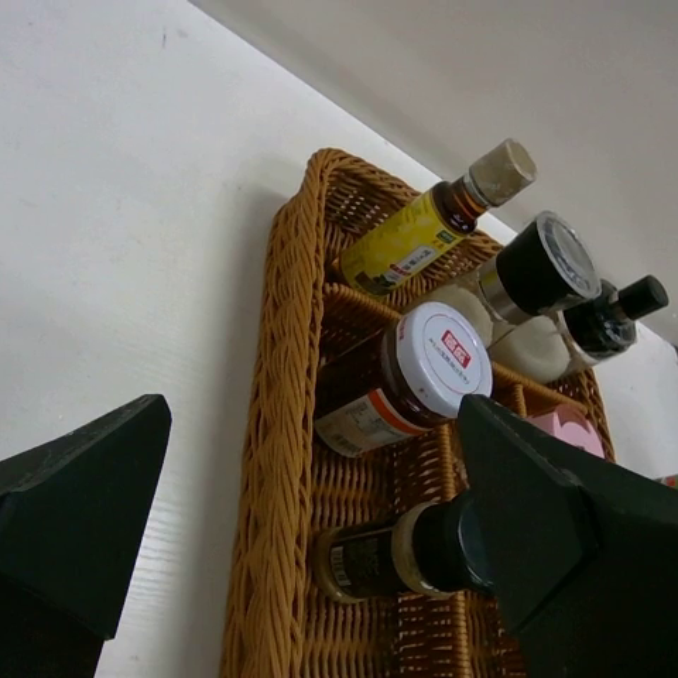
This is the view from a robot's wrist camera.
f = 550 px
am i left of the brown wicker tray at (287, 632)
no
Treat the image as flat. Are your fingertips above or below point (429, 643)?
above
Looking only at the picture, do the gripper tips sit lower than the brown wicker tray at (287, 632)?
no
